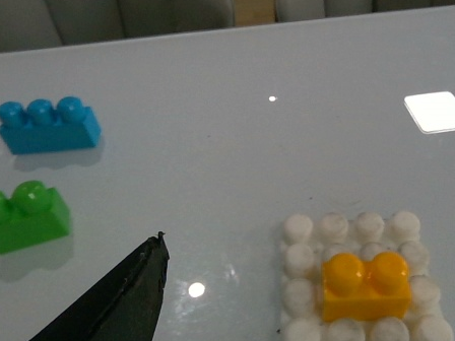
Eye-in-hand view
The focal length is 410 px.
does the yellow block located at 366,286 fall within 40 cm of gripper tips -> yes
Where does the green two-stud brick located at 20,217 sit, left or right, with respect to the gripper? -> left
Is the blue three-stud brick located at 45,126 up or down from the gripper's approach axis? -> down
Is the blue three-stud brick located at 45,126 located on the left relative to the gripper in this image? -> yes
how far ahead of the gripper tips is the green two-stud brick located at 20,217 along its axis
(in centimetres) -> 20 cm
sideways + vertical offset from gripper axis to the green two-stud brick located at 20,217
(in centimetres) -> left by 24 cm, then down by 16 cm
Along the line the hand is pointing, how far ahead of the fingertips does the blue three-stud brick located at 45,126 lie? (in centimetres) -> 32 cm
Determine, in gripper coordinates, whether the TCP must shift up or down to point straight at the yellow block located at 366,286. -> down
